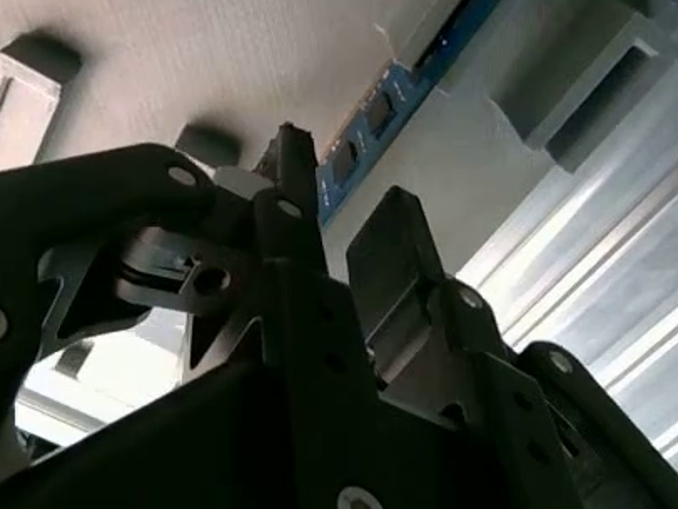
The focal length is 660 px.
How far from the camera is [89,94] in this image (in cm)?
16.8

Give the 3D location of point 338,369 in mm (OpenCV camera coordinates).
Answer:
(0, 15, 87)

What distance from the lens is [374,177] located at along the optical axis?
183mm

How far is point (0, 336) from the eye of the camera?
7.0cm

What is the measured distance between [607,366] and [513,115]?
107 mm

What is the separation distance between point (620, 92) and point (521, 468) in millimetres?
94

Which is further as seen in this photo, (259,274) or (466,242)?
(466,242)

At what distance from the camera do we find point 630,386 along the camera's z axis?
23.2 centimetres

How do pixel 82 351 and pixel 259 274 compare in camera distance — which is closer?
pixel 259 274

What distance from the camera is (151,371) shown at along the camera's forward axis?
0.229 metres

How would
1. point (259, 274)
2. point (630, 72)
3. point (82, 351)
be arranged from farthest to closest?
point (82, 351)
point (630, 72)
point (259, 274)

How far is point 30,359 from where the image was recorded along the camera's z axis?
0.071 m

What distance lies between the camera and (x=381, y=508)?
0.229 ft

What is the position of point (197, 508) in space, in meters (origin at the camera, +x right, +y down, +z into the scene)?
(-0.014, 0.026, 0.066)

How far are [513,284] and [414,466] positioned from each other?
13.2 centimetres

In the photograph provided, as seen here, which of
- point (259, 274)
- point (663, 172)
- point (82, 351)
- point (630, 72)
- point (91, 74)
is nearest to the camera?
point (259, 274)

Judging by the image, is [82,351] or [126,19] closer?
[126,19]

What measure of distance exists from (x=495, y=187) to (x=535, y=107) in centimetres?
3.5

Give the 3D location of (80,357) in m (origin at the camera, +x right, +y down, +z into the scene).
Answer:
(-0.091, 0.036, 0.227)

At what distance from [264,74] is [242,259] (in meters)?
0.072

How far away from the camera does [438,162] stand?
0.180 m

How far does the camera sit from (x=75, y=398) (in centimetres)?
23.6
